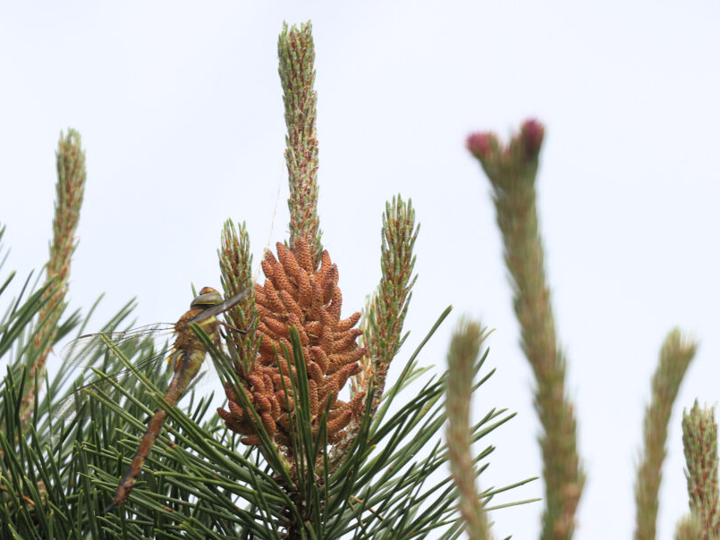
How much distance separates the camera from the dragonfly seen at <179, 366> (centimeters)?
38.9 centimeters

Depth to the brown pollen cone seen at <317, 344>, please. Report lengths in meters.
0.373 meters

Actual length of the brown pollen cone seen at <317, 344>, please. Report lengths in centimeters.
5.7 centimeters

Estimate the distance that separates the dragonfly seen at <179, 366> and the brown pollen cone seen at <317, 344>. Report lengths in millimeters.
43 millimeters

